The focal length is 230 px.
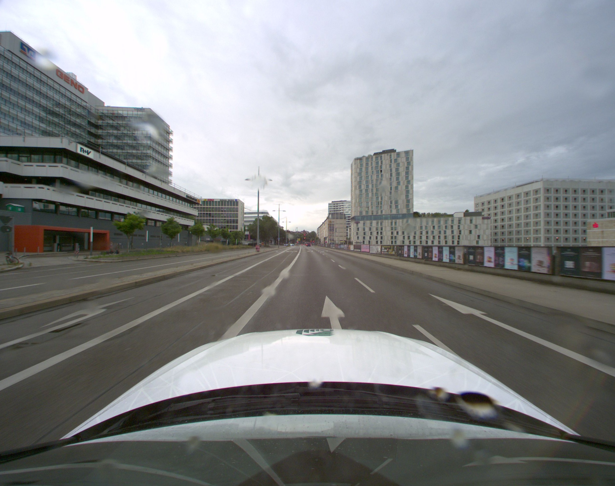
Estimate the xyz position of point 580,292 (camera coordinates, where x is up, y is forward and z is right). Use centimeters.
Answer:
(-132, 611, 712)

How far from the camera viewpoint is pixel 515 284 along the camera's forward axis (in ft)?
24.0

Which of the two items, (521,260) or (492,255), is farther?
(492,255)

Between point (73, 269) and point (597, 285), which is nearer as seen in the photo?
point (597, 285)

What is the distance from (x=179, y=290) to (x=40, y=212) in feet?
152

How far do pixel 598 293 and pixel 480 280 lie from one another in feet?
8.63

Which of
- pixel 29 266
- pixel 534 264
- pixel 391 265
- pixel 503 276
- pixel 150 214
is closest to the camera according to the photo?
pixel 534 264

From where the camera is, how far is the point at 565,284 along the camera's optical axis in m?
7.07

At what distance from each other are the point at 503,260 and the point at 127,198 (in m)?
67.7

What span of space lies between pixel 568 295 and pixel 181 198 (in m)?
83.6

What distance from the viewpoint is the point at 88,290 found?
22.8ft

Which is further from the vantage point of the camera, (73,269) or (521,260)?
(73,269)

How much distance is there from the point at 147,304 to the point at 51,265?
2184cm

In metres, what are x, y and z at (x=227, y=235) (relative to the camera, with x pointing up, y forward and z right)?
(1.70, 64.75, -23.69)

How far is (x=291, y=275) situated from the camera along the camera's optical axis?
1118 centimetres

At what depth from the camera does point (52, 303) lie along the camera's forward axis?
5.88 m

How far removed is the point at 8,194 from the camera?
1321 inches

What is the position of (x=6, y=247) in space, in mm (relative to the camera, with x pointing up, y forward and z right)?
(-840, 30906, -41030)

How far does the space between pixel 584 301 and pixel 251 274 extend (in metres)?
11.2

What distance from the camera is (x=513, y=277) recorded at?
8.66 meters

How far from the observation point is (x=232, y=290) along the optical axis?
7.65 meters

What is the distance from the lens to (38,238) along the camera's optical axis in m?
31.2

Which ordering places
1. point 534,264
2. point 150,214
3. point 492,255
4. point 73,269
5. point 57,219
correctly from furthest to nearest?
point 150,214, point 57,219, point 73,269, point 492,255, point 534,264
